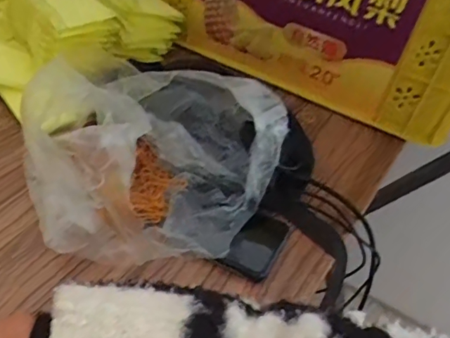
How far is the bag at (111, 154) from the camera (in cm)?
44.2
